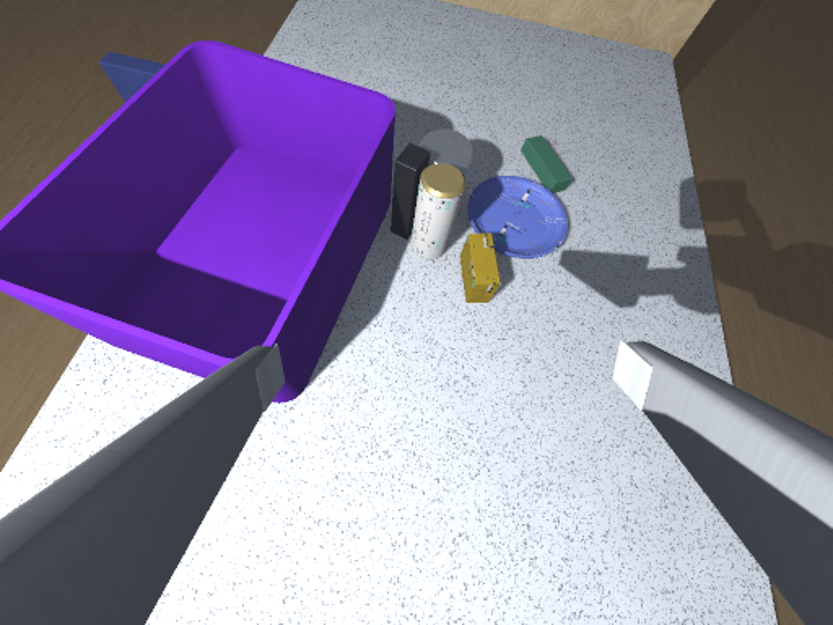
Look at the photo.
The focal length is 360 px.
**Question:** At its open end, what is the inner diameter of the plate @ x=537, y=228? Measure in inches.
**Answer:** 5.8 inches

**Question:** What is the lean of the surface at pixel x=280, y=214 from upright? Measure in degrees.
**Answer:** 90 deg

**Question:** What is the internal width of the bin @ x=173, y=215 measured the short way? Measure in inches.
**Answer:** 9.9 inches

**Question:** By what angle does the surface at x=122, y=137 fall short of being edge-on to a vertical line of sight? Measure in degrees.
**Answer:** 0 deg

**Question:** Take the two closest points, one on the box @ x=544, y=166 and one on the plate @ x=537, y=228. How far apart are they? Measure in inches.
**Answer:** 0.5 inches

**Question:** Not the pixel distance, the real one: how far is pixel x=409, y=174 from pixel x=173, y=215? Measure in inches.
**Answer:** 12.8 inches

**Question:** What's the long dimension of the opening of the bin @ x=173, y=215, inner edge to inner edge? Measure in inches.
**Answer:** 13.4 inches

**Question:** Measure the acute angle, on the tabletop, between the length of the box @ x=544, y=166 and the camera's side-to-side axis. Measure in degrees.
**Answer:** 69 deg

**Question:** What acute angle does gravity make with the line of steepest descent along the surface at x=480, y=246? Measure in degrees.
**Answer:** 89 deg

